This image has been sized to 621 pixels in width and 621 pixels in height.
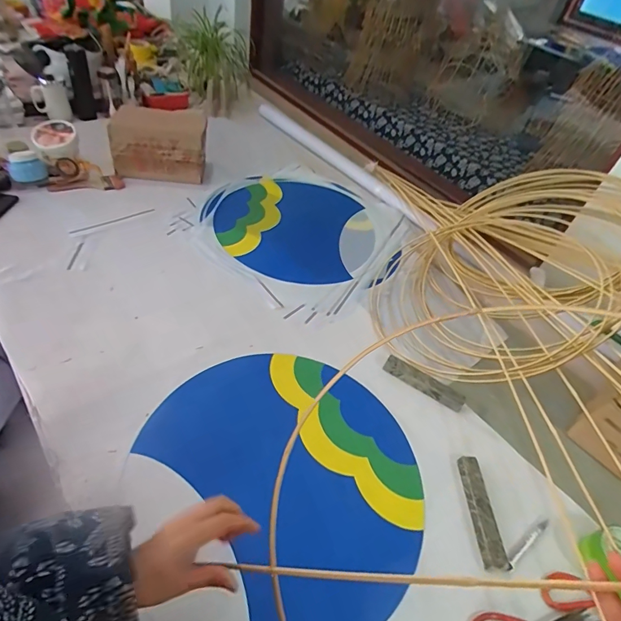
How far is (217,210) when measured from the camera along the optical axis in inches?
45.88

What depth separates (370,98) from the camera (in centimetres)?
215.4

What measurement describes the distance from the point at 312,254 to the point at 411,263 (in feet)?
1.083

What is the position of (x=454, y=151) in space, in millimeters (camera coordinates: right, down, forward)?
(685, -760, 1906)

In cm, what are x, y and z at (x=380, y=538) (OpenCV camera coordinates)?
(11.5, 37.2, 65.4)

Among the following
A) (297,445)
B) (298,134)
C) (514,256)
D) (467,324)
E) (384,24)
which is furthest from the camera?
(384,24)

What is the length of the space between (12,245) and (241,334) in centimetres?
58.8

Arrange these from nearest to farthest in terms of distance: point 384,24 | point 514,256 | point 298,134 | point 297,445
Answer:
point 297,445
point 514,256
point 298,134
point 384,24

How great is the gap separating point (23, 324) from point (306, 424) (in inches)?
23.24

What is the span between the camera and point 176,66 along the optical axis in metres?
1.745

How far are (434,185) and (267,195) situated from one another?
1.023 m

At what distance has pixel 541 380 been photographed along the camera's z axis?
0.996m

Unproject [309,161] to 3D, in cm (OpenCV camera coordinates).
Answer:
(-0.3, -55.5, 149.3)

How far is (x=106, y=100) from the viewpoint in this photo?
5.078 feet

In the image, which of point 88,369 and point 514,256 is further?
point 514,256

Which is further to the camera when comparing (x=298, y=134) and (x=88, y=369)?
(x=298, y=134)

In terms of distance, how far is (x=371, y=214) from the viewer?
4.372ft

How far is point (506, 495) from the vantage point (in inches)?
28.75

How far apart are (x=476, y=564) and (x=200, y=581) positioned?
464 mm

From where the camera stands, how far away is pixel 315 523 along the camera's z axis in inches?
26.07

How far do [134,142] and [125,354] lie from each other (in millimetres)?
655

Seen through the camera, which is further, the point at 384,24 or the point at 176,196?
the point at 384,24

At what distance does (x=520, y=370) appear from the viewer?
77.4 centimetres
